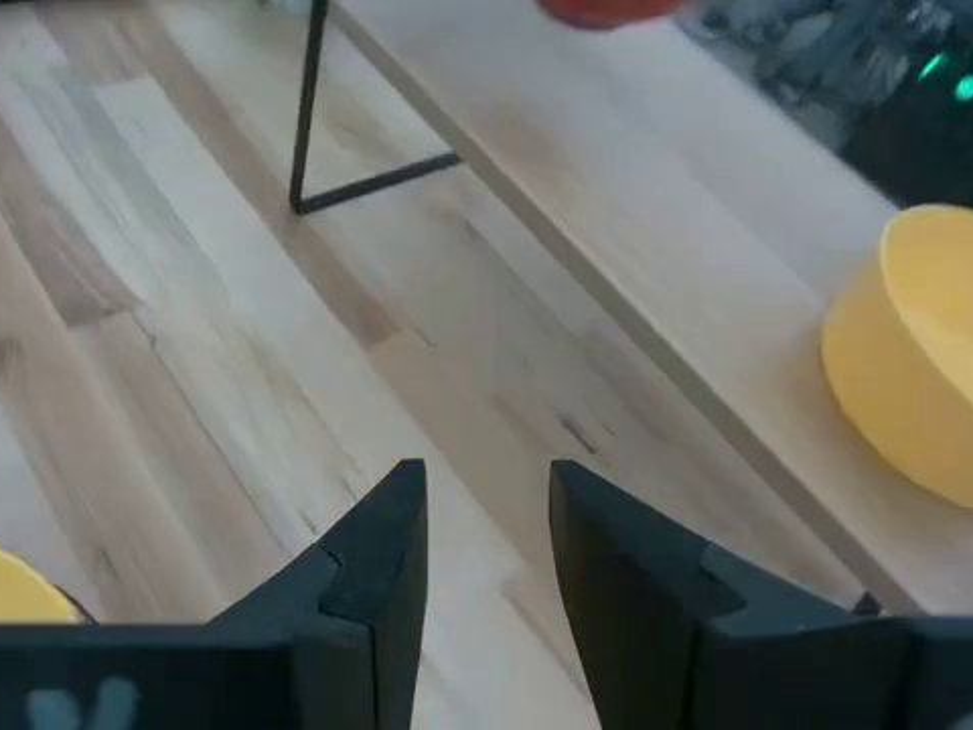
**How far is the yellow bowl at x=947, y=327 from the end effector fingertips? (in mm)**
262 mm

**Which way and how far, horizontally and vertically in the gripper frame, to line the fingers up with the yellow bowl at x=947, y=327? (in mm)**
right: 204 mm and down: 23 mm

